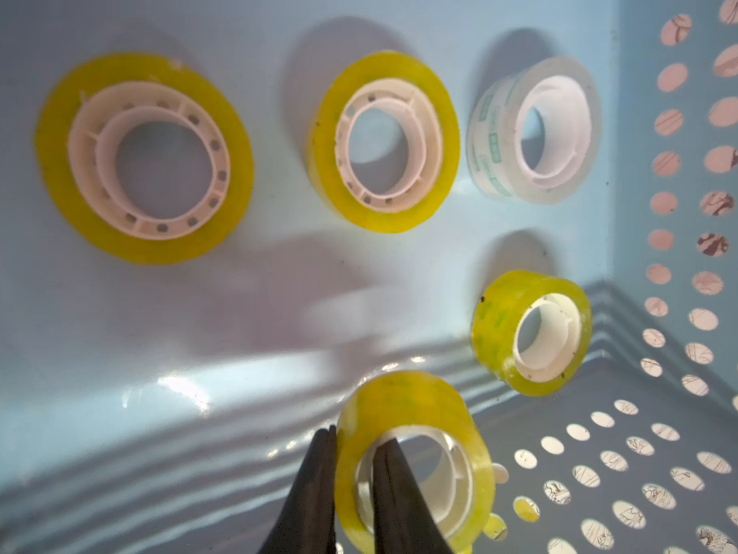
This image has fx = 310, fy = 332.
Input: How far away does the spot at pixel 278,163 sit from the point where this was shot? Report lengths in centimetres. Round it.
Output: Approximately 10 cm.
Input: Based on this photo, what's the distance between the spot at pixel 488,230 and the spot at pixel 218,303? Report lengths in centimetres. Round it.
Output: Approximately 11 cm.
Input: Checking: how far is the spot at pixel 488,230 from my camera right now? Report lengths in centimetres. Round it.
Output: Approximately 13 cm.
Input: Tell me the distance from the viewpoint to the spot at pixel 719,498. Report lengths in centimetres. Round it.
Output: Approximately 12 cm.
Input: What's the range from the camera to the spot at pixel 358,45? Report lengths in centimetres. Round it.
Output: Approximately 10 cm.
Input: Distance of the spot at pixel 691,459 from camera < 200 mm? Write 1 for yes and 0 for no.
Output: 1
